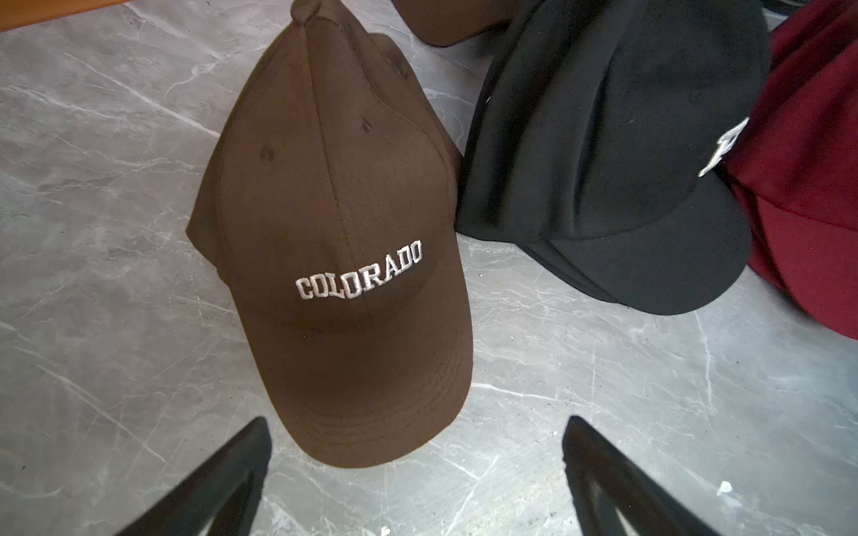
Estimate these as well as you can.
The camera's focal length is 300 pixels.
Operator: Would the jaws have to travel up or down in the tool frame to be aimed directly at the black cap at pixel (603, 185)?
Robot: Up
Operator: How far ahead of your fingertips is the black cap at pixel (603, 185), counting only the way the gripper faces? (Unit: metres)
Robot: 0.131 metres
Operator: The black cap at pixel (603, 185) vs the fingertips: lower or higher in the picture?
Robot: Higher
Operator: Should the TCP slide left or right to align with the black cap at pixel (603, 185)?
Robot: Right
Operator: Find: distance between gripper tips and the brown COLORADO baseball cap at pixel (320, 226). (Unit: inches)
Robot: 3.8 inches
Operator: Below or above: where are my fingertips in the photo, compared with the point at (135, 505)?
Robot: Above
